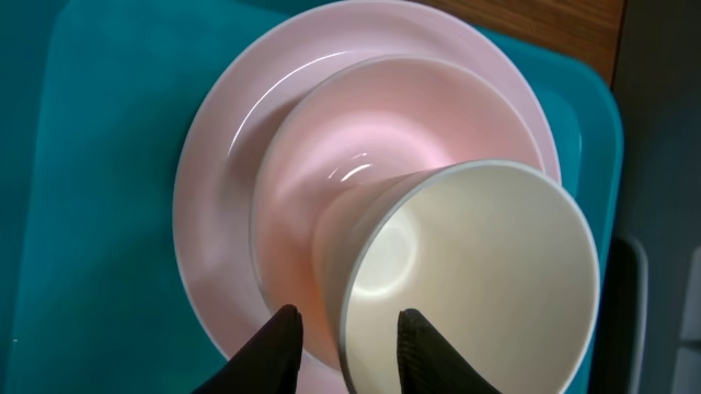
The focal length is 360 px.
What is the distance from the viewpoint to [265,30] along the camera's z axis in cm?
15.9

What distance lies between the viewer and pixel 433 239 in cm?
15.4

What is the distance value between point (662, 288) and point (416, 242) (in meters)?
0.140

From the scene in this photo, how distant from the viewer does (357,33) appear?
15.6cm

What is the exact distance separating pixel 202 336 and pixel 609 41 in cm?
29.0

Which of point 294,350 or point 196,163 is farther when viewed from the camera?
point 196,163

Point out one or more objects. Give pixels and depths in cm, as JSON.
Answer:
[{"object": "pink bowl", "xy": [319, 143], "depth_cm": 15.6}, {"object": "pale-pink plate", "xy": [220, 220], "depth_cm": 14.4}, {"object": "small white cup", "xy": [471, 275], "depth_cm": 13.6}]

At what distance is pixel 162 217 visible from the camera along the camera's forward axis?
0.492 feet

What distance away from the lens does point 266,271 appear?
14.7 cm

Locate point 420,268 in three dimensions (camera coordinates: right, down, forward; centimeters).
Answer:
(3.2, 3.3, 16.4)

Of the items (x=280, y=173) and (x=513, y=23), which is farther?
(x=513, y=23)

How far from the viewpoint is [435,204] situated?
144mm

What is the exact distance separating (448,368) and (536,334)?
62 mm

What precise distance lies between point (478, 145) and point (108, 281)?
0.549ft

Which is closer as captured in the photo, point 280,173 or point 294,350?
point 294,350

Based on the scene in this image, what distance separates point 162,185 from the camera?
0.149 m

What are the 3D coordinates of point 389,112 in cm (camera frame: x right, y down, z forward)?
(1.7, -3.8, 15.8)

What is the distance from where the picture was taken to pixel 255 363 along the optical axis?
0.063 meters
